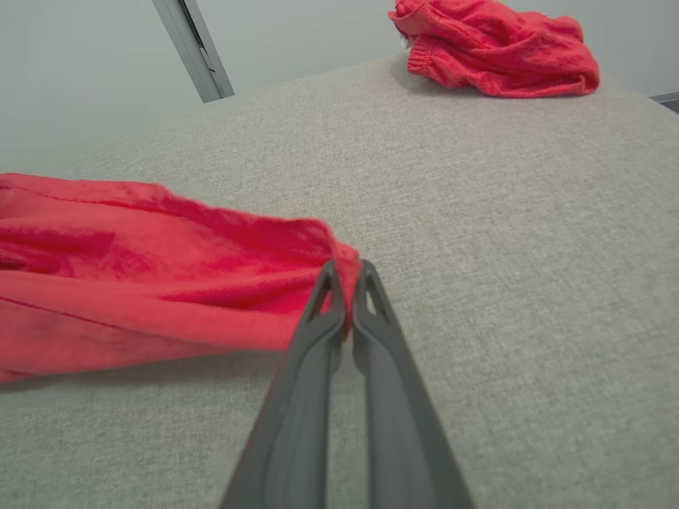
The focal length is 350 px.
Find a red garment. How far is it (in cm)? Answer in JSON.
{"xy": [506, 51], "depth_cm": 24.0}
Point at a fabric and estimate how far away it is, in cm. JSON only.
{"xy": [581, 241], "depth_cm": 16.1}
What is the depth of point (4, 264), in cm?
18.6
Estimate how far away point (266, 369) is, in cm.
14.5
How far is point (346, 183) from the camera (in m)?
0.215
